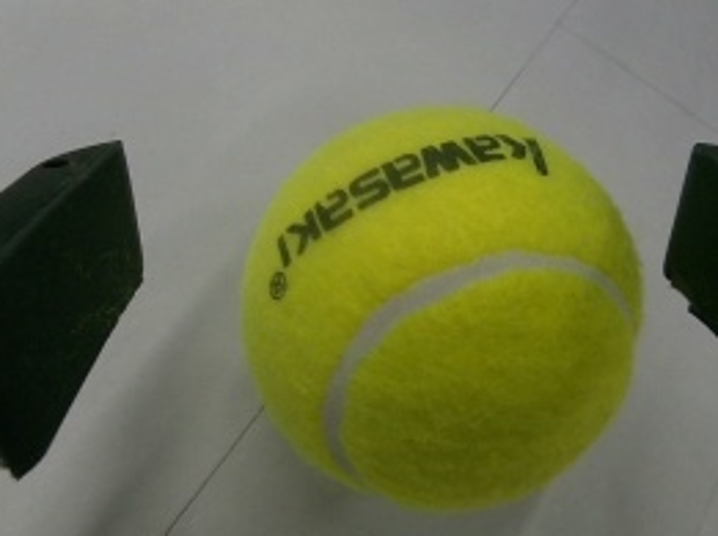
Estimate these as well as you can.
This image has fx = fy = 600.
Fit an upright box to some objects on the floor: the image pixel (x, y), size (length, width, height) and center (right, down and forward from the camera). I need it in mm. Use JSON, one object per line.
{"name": "yellow tennis ball", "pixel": [441, 303], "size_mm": [55, 51, 64], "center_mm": [9, 11, 103]}

